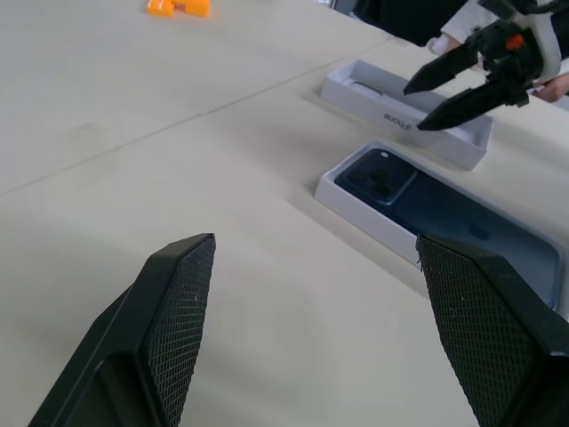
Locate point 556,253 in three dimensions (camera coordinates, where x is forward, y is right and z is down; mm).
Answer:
(251, 198, 29)

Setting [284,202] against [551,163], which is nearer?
[284,202]

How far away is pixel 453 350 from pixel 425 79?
0.307m

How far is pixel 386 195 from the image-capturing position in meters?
0.248

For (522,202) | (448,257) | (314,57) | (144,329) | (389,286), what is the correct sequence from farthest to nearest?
(314,57) → (522,202) → (389,286) → (448,257) → (144,329)

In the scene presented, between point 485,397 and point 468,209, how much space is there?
0.220m

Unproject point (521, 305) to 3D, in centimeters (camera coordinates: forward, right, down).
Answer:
(6.3, 4.3, 1.7)

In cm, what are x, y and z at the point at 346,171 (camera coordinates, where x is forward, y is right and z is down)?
(25.5, 4.5, -3.1)

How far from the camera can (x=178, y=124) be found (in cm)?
28.3

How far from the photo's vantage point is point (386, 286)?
211mm

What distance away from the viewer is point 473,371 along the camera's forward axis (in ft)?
0.236

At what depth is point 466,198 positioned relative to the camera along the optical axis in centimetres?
26.9

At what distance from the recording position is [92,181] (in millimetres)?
220

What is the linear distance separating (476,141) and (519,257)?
174 mm

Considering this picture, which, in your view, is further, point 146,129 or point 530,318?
point 146,129

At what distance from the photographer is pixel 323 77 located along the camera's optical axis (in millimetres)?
416

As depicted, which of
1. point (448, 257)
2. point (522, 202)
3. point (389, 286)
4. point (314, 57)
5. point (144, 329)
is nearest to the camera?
point (144, 329)

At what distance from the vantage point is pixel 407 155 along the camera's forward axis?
1.091 feet

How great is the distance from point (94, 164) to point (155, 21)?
0.912 ft

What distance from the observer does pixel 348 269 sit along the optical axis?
215 mm

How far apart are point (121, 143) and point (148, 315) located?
222 millimetres

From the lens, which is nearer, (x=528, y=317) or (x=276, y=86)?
(x=528, y=317)
